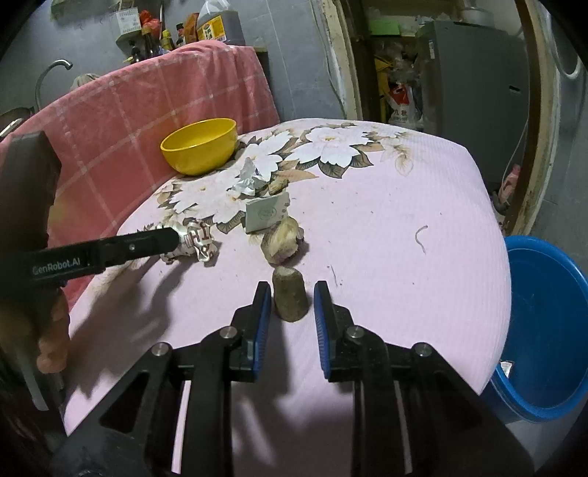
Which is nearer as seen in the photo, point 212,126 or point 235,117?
point 212,126

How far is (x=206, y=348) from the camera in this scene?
6.5 cm

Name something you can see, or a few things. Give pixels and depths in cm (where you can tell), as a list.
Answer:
- blue bin (544, 330)
- brown stub (290, 299): 10.9 cm

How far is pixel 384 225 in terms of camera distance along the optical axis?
151 millimetres

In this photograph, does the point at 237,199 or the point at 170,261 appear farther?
the point at 237,199

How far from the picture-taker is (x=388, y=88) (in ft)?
3.794

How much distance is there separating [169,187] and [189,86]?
0.223 meters

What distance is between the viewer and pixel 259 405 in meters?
0.085

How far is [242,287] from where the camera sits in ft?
0.469

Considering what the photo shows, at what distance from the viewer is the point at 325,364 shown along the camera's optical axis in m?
0.068

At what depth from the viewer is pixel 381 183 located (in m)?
0.189

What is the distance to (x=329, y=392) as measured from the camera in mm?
86

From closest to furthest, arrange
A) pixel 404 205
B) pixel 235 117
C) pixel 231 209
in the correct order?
pixel 404 205 < pixel 231 209 < pixel 235 117

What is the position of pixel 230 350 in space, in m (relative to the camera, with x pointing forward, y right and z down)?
(0.068, -0.020, 0.040)

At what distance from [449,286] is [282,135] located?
309mm

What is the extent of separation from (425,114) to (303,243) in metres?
1.408

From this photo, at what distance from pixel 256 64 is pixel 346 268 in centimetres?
61.8

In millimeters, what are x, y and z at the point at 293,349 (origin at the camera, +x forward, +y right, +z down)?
(106, 2, 60)
